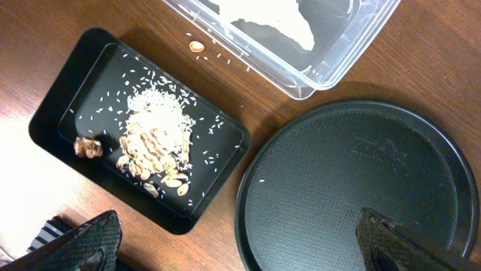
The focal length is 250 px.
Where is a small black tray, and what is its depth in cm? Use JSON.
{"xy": [102, 59], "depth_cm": 36.4}
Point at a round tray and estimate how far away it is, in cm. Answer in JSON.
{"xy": [359, 155], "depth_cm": 37.6}
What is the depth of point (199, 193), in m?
0.383
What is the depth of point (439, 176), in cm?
37.8
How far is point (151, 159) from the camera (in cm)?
37.4
